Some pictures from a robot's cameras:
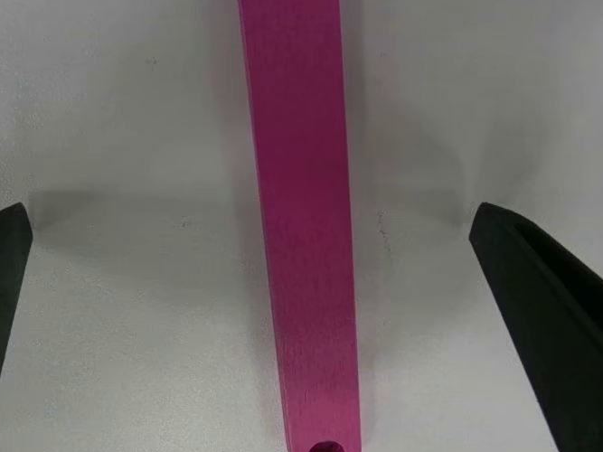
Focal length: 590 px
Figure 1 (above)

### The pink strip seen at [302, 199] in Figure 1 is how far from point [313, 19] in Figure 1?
33mm.

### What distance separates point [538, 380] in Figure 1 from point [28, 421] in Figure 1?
116mm.

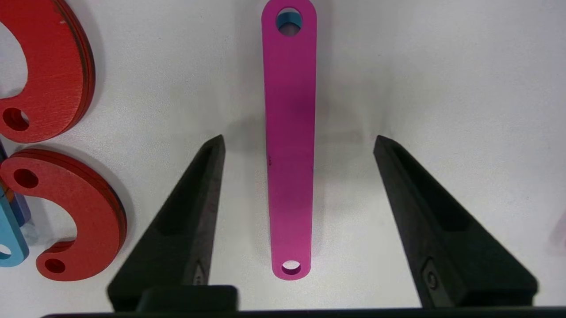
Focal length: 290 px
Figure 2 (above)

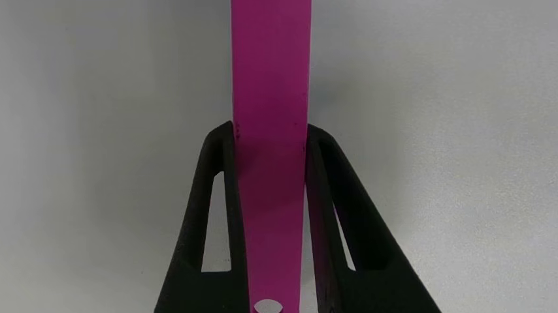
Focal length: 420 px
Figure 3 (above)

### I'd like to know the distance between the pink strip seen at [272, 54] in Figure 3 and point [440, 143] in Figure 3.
65mm.

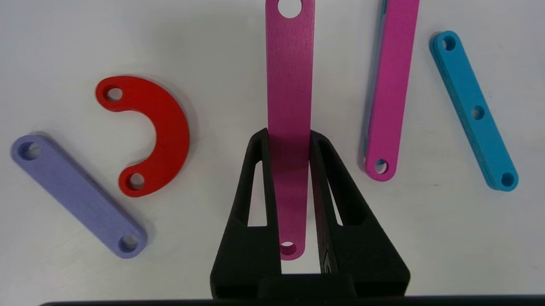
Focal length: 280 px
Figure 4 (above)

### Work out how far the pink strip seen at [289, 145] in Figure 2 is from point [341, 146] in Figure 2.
27mm.

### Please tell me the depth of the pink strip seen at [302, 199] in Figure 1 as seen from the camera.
118mm.

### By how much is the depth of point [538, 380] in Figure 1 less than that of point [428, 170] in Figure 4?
79mm.

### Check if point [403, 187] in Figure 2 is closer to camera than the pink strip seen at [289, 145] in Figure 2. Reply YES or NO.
YES.

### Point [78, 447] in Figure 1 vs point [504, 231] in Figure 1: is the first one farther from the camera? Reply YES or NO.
YES.

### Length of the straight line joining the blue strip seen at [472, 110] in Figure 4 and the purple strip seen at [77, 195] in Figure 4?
250mm.

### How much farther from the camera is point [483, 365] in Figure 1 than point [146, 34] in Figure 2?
40mm.

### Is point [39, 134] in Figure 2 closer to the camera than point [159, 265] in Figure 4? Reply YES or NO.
YES.

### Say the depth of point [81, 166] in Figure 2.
129mm.

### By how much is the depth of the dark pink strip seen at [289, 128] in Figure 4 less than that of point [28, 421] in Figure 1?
22mm.

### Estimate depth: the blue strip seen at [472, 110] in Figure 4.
185mm.

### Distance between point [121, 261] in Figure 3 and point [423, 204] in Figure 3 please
108mm.

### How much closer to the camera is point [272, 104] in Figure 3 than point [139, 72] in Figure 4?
49mm.

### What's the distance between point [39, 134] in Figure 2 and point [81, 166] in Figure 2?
20mm.

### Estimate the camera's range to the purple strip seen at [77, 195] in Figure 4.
147mm.

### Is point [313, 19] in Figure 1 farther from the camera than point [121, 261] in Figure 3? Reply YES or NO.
NO.

